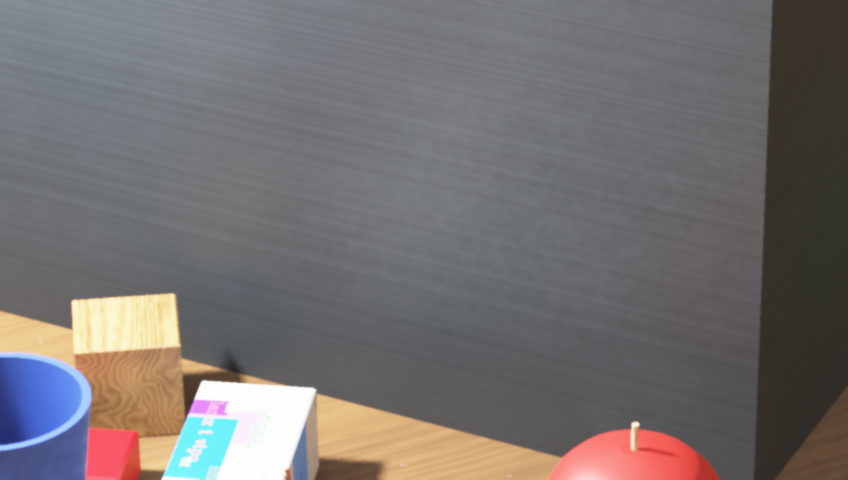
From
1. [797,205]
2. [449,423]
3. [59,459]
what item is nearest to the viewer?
[59,459]

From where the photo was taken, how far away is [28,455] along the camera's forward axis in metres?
1.124

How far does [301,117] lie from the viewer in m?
1.256

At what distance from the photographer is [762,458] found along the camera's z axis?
123.4 centimetres

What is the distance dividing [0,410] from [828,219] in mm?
321

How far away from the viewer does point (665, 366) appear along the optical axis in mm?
1227

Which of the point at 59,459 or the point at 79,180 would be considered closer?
the point at 59,459

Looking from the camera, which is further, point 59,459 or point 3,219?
point 3,219

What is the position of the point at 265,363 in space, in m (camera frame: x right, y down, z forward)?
(-0.064, 0.050, 1.320)

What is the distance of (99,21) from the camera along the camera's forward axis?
1.283m

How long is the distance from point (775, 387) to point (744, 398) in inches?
0.77

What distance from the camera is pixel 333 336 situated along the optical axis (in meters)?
1.297

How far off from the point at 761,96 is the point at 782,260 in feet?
0.257

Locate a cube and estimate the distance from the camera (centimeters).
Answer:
[131, 363], 127.1 centimeters

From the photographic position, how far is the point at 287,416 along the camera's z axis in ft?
4.040

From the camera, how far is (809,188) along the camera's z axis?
1217 mm

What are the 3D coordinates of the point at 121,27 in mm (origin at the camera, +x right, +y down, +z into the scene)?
(-118, -83, 1279)

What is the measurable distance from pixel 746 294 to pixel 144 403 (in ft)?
0.808
